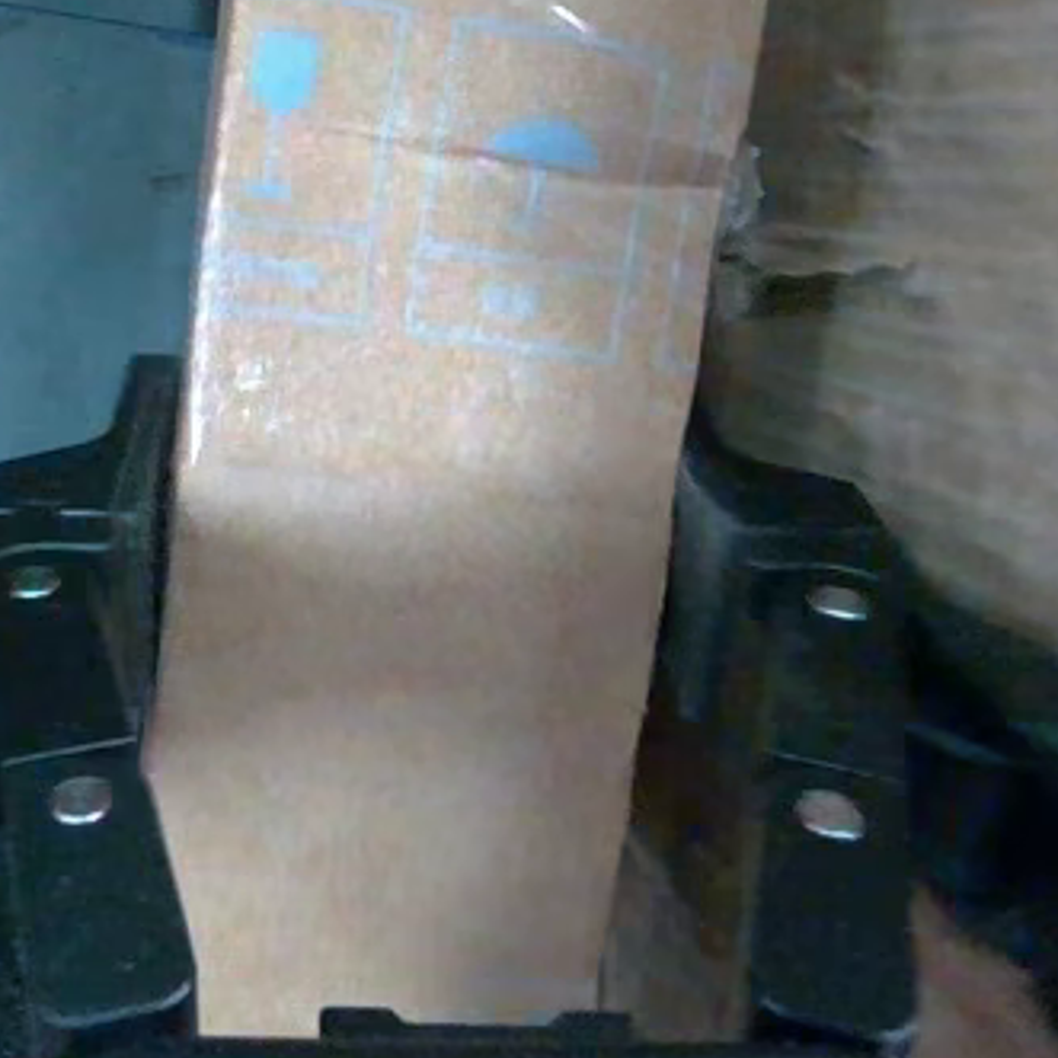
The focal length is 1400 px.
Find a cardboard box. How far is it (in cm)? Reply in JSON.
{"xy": [465, 461], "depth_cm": 13.5}
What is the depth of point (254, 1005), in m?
0.141
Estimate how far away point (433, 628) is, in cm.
13.7
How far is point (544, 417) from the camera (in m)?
0.134
